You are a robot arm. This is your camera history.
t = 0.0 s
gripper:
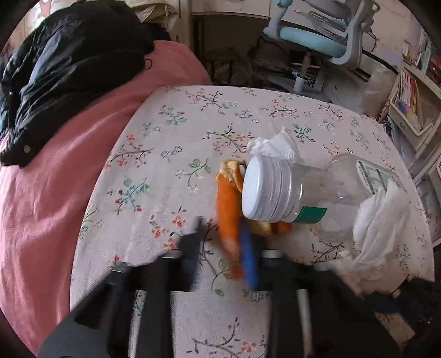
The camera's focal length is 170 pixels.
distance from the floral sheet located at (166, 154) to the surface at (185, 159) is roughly 0.9 inches
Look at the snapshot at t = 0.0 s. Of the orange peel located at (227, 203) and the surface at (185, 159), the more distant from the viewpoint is the surface at (185, 159).
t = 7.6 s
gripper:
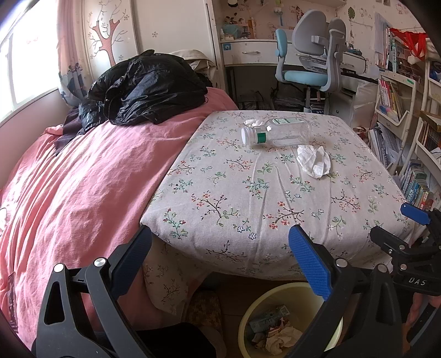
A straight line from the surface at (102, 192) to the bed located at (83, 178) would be 3.3 inches long.
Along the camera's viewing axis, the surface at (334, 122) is 17.9 inches out.
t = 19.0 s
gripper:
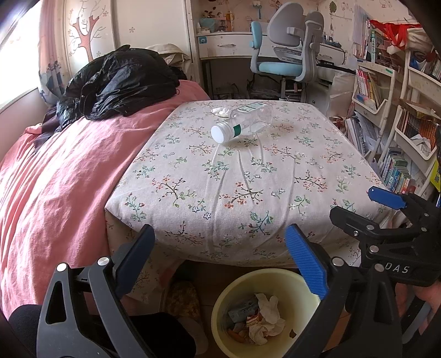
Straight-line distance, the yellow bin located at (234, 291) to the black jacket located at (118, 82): 30.5 inches.
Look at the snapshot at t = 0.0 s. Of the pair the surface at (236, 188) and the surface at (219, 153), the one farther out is the surface at (219, 153).
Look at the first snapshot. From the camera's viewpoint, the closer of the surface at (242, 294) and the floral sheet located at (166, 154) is the surface at (242, 294).
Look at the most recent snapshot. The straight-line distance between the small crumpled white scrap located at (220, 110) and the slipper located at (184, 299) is 22.3 inches.
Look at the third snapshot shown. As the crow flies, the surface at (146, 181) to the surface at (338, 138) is 17.0 inches.
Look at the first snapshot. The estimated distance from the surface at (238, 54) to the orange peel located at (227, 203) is 53.9 inches.
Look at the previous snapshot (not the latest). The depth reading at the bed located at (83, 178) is 10.5 inches.
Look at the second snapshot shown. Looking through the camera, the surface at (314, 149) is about 12.1 inches away.
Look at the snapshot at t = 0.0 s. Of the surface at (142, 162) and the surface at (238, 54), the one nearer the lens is the surface at (142, 162).
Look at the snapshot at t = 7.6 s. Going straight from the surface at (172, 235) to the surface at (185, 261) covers 5.4 inches.
